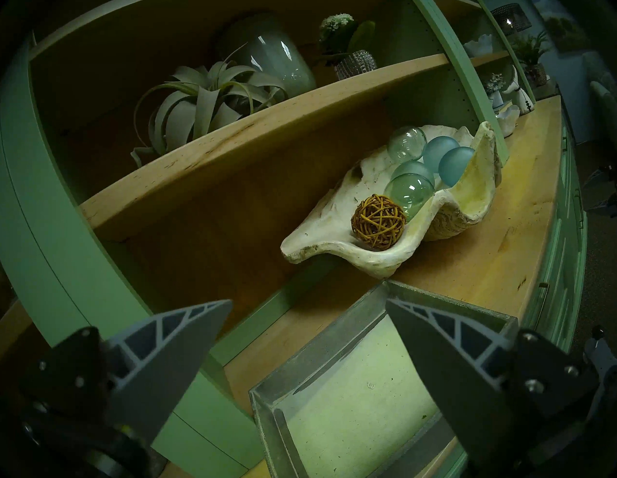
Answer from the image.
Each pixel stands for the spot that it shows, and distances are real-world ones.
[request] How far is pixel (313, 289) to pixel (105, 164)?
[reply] 53.9 centimeters
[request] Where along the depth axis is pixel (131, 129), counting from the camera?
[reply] 43.0 centimeters
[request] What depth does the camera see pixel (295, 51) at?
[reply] 43.5 centimeters
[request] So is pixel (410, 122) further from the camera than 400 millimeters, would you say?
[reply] yes
